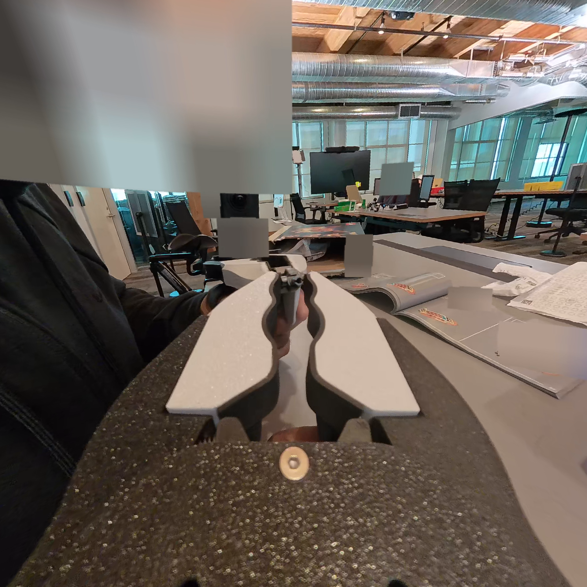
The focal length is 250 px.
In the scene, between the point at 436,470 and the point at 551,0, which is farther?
the point at 551,0

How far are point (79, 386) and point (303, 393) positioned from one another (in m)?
0.178

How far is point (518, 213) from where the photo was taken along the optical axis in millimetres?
3881

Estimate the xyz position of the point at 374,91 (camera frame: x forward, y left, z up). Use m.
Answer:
(4.736, -1.567, 3.883)

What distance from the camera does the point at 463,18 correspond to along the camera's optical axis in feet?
12.036

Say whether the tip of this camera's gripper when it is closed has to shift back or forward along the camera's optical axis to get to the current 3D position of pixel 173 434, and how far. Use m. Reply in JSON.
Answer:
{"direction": "back", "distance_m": 0.086}

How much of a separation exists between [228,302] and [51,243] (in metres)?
0.196

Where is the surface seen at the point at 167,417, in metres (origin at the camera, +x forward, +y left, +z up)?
(0.061, 0.031, -0.031)

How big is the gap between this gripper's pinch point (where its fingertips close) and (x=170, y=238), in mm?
3226

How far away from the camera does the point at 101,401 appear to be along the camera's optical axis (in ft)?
0.551

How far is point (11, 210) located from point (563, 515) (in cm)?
38.7

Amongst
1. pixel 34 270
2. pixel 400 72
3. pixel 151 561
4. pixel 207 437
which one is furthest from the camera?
pixel 400 72

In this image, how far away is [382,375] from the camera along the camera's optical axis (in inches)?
2.86

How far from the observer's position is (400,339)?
0.282 feet

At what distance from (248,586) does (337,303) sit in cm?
8.1

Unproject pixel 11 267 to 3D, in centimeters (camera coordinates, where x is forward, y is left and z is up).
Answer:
(15.0, 17.2, 1.6)

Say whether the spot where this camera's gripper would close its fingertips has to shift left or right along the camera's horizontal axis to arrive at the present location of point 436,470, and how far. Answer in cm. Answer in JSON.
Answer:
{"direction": "right", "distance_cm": 3.1}

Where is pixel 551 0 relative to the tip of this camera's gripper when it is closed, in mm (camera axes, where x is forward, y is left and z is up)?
(2347, -2615, 2952)

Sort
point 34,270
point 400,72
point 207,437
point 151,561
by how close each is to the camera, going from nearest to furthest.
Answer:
point 151,561 → point 207,437 → point 34,270 → point 400,72

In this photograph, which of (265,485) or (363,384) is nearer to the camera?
(265,485)

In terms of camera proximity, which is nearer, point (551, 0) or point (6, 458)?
point (6, 458)

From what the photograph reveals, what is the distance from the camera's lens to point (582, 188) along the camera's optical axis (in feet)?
9.498

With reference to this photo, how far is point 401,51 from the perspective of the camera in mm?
4286

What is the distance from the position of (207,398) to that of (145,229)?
2005 mm

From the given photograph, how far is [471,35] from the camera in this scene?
145.96 inches

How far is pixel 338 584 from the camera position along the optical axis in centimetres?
3.7

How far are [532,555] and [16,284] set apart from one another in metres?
0.239
